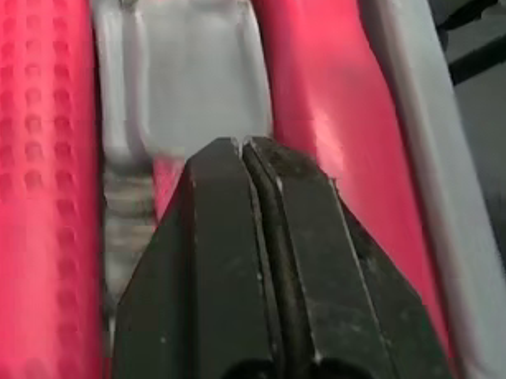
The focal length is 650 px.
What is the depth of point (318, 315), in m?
0.060
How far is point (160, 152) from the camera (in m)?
0.103
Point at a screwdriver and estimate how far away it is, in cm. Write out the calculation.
Location: (333, 102)
Endpoints: (264, 45), (361, 21)
Size in the image = sqrt((361 - 264)^2 + (45 - 21)^2) = 100 px
Real size: about 1.7 cm
Depth = focal length * real size / size in the image = 650 * 1.7 / 100 = 11.1 cm
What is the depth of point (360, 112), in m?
0.105
